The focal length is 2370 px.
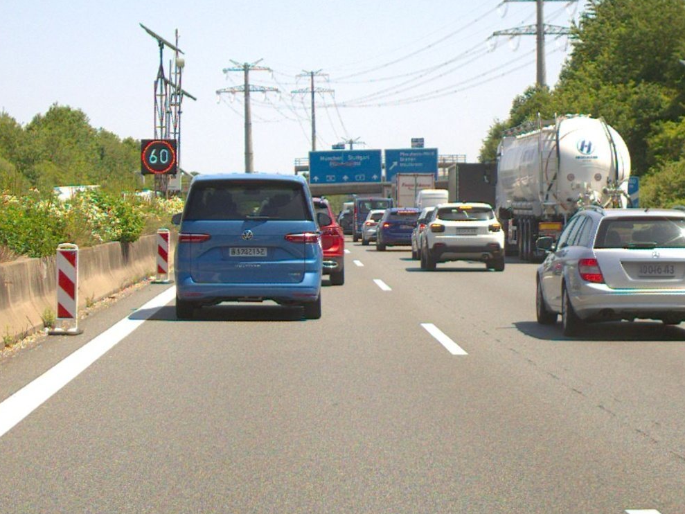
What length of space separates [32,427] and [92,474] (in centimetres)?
276

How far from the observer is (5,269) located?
79.7 ft

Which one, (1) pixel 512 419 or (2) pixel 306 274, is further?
(2) pixel 306 274

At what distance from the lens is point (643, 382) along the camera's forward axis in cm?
1965

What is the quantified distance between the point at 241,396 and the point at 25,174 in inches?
664

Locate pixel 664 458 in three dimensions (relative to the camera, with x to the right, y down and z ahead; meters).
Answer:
(1.89, 1.18, 14.00)

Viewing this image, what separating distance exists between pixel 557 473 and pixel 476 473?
1.48ft

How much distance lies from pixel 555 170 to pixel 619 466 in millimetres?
48303

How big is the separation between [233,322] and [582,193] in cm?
3282

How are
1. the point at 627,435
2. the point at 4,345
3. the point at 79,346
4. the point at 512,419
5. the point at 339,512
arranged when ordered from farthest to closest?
1. the point at 79,346
2. the point at 4,345
3. the point at 512,419
4. the point at 627,435
5. the point at 339,512

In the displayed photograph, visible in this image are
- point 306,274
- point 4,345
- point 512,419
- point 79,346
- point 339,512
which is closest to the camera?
point 339,512

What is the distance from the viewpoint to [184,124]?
7519cm

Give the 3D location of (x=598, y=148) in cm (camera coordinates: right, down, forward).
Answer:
(651, -274, 6055)

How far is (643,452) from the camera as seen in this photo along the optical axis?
14.4m

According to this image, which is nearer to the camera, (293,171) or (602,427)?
(602,427)

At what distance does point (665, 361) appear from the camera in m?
22.6

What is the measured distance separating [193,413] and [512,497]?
4890 millimetres

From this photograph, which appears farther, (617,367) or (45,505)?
(617,367)

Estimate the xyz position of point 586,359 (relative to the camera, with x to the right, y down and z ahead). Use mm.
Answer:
(2320, 967, 22603)

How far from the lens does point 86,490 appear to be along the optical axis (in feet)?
40.5

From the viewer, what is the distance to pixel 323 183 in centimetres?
3003

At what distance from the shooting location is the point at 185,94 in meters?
75.3

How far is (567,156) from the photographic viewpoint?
60.6 metres
